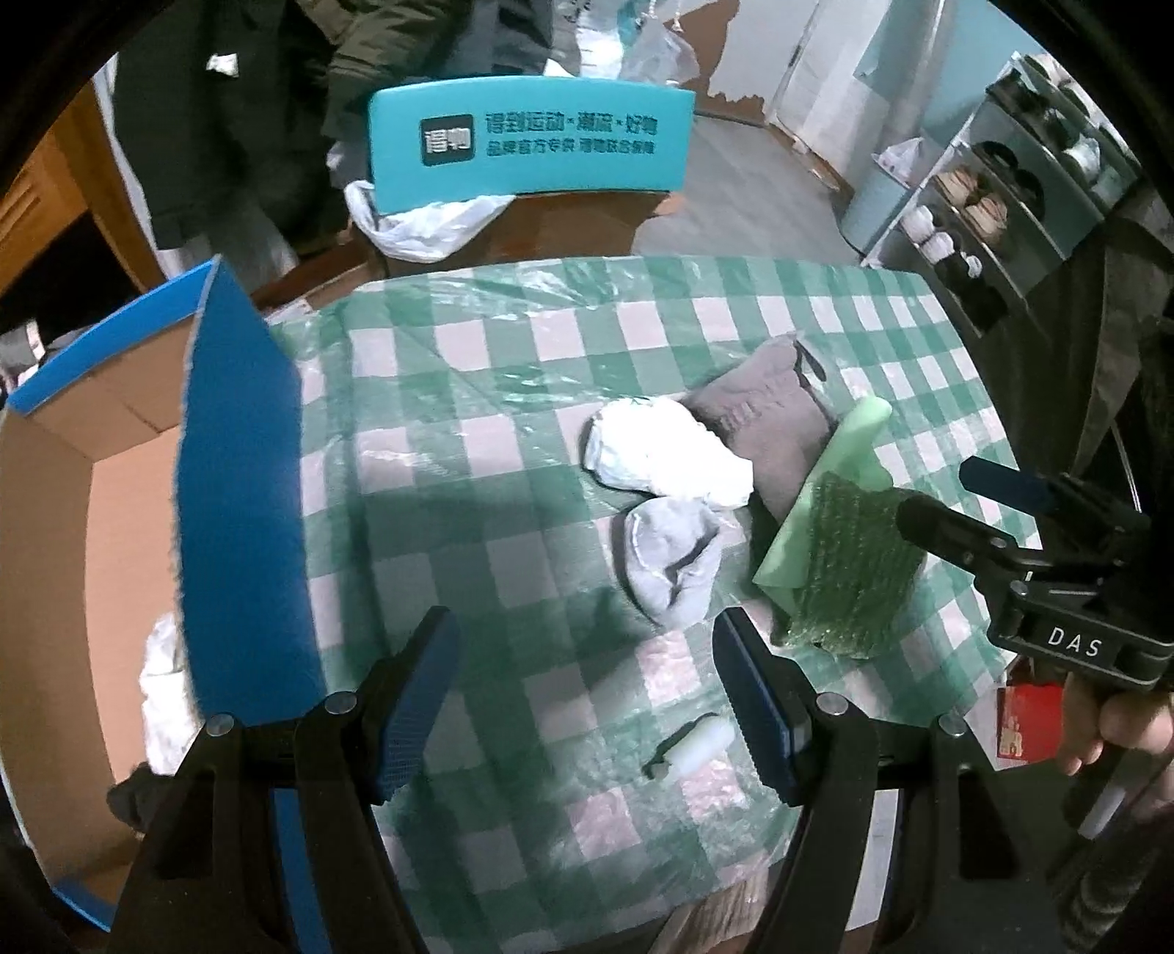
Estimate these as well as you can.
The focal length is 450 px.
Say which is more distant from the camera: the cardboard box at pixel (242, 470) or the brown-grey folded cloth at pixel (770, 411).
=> The brown-grey folded cloth is further away.
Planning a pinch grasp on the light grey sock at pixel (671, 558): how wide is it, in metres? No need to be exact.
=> I'd estimate 0.05 m.
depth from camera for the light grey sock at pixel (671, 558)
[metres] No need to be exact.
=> Estimated at 0.20 m.
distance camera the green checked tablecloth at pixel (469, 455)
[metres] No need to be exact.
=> The camera is 0.23 m from the green checked tablecloth at pixel (469, 455).
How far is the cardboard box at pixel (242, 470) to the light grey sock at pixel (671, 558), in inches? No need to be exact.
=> Approximately 8 in.
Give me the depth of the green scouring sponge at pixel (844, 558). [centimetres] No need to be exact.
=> The green scouring sponge at pixel (844, 558) sits about 20 cm away.
